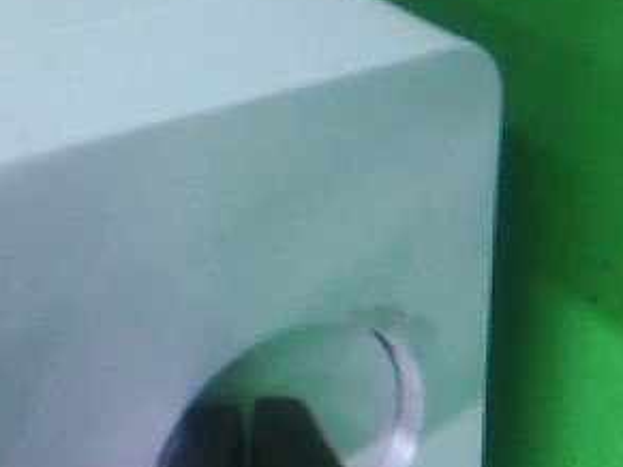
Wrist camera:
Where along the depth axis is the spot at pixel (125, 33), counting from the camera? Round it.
12 cm
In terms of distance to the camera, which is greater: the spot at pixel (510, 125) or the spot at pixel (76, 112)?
the spot at pixel (510, 125)
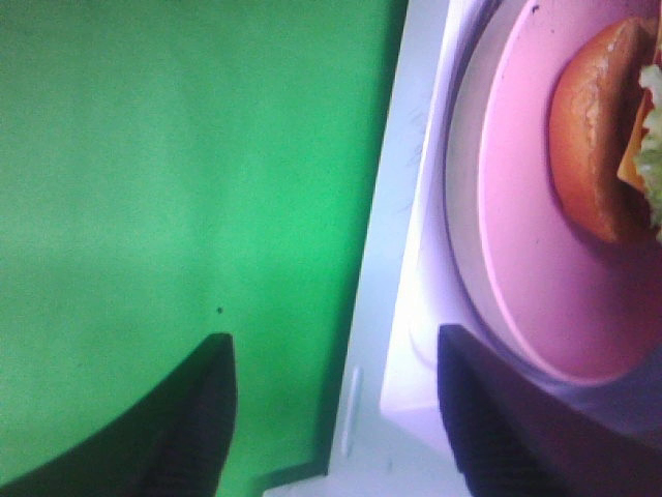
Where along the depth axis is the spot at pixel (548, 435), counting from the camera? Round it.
8 cm
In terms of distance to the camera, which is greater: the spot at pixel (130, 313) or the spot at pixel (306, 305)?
the spot at pixel (306, 305)
